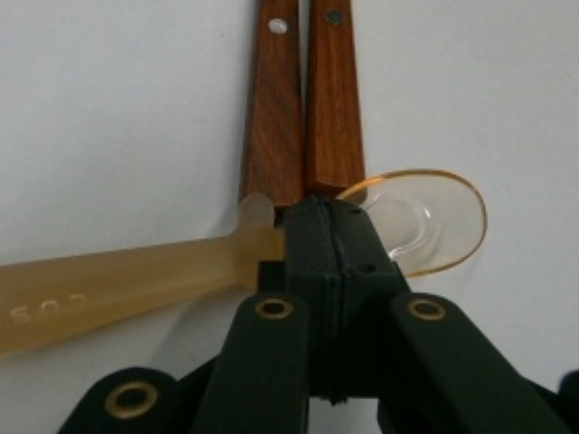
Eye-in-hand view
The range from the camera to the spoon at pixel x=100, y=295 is 10.0 cm.
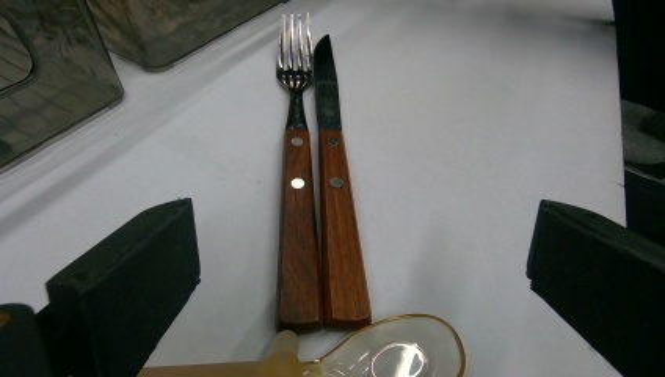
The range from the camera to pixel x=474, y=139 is 19.9 cm.
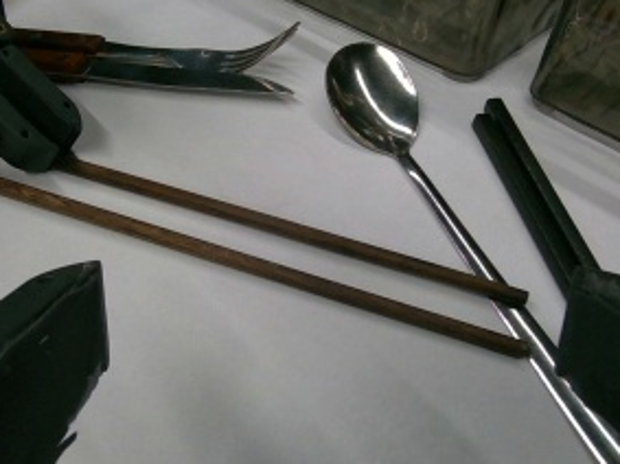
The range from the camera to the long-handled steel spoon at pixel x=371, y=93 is 19.0 cm.
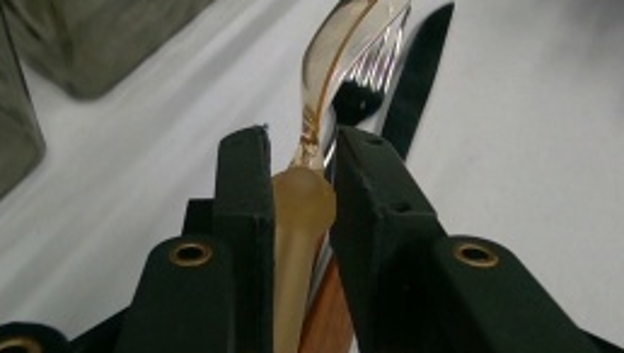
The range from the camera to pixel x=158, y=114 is 20.2 cm.
